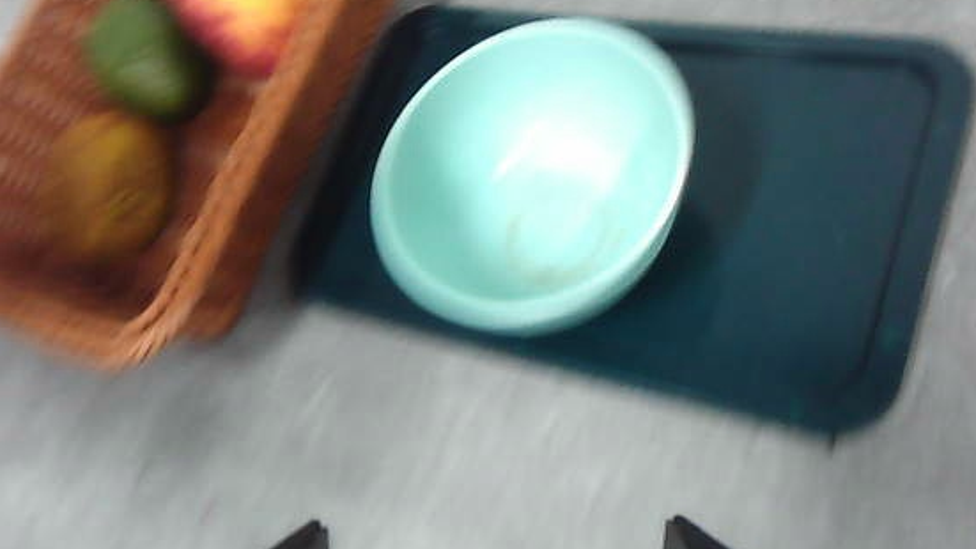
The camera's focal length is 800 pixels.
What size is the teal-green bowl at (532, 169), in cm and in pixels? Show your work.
Physical size ~ 12.6 cm
Edge pixels: (482, 329), (578, 19)
Size in the image = sqrt((578 - 482)**2 + (329 - 19)**2) = 325 px
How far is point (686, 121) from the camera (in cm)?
27.9
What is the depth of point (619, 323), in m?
0.323
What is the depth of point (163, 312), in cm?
32.7
